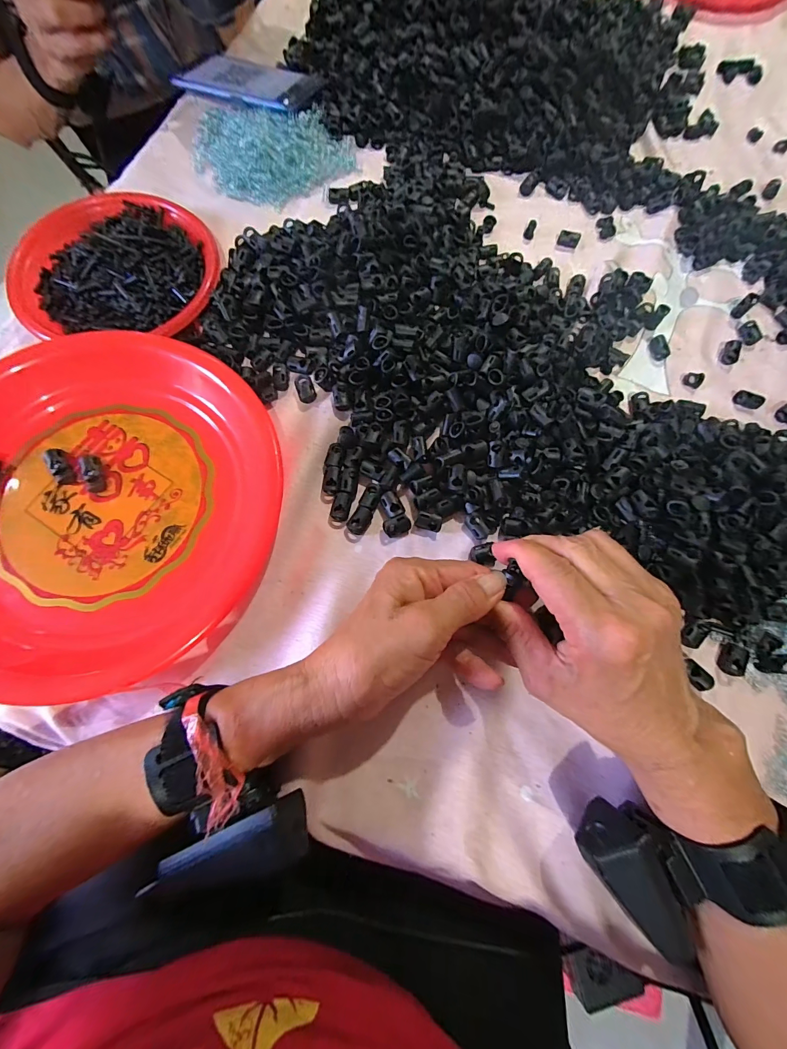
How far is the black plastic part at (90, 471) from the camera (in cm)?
27.6
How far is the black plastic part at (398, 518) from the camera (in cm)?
28.1
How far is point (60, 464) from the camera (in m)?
0.270
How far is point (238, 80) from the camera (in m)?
0.398
